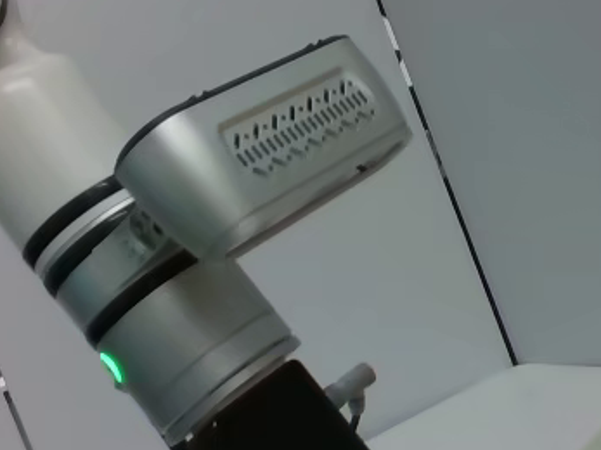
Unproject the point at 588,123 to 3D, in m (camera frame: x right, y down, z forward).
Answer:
(0.210, -0.074, 0.751)

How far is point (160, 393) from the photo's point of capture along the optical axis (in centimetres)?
37.3

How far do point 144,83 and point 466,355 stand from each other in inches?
14.62

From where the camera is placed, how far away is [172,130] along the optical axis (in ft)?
1.08

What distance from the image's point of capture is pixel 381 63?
939 mm

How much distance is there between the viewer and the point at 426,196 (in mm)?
947

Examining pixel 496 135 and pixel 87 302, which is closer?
pixel 87 302

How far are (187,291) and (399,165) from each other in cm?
58.5

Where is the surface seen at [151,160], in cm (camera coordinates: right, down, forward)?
(-4.6, -2.0, 33.2)

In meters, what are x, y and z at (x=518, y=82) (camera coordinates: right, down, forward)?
(0.170, -0.112, 0.806)

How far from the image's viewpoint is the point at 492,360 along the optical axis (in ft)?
3.13

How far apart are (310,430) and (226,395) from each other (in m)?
0.03

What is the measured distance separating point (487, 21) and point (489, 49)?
2.4 cm

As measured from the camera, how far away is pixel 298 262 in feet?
2.97

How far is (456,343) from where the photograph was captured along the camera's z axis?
945mm

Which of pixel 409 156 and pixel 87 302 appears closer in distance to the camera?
pixel 87 302

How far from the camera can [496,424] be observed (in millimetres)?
803

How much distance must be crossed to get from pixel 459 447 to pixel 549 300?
164 millimetres

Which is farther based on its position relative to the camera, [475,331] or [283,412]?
[475,331]

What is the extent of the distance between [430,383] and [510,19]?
33.6 cm

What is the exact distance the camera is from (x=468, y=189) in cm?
92.4
